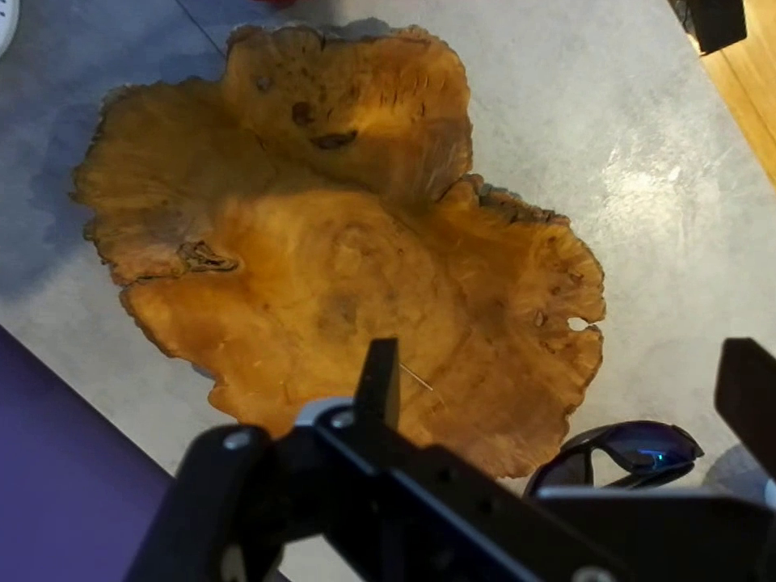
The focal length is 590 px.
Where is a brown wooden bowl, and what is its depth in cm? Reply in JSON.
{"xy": [330, 267], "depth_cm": 36.8}
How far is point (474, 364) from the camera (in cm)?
38.4
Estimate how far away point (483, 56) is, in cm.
34.6
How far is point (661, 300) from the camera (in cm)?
40.0
